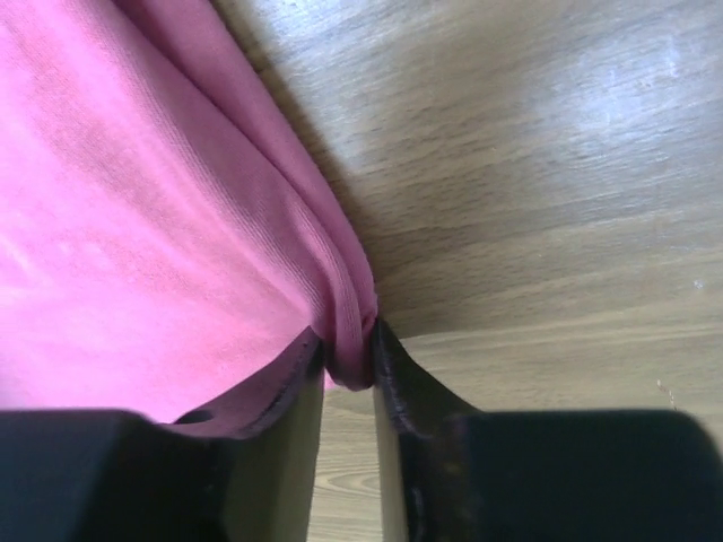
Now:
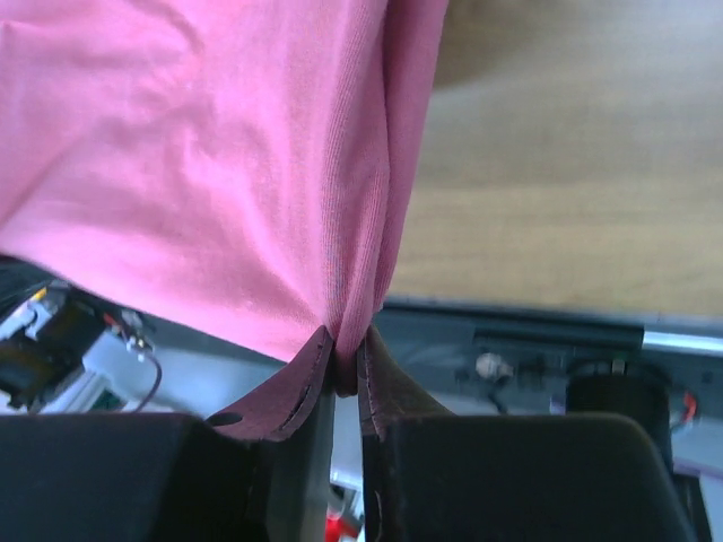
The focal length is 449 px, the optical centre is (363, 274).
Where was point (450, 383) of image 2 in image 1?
out of view
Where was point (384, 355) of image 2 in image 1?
on the gripper
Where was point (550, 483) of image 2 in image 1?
on the gripper
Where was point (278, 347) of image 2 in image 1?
moved
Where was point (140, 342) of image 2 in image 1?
out of view
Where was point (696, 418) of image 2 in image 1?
out of view
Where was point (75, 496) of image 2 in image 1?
on the gripper
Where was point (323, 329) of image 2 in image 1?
on the gripper
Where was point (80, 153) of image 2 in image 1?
out of view
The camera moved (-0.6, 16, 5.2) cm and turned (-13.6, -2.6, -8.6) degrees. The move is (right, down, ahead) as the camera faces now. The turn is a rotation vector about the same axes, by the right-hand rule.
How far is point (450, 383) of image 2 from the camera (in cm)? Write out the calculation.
In image 1: out of view, so can't triangulate
Estimated depth ~ 41.5 cm
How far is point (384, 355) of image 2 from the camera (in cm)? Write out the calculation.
In image 1: it moves with the camera, so can't triangulate
Estimated depth ~ 11.0 cm
